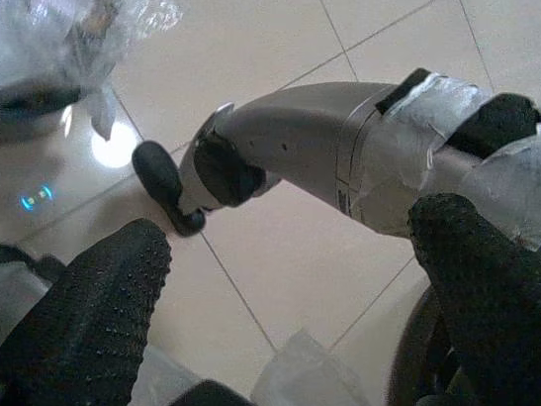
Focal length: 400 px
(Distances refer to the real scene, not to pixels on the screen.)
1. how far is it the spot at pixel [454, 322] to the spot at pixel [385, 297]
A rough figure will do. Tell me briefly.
927 mm or so.
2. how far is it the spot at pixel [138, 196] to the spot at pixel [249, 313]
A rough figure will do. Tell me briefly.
302 mm or so.
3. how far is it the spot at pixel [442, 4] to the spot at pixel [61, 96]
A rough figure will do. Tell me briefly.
1023 mm or so.
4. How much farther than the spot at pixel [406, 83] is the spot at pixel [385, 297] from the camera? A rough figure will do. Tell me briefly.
Around 737 mm, I think.
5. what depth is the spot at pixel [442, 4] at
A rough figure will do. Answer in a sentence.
The camera is 1074 mm from the spot at pixel [442, 4].
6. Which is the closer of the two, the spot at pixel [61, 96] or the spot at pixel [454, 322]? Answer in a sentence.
The spot at pixel [454, 322] is the nearer one.
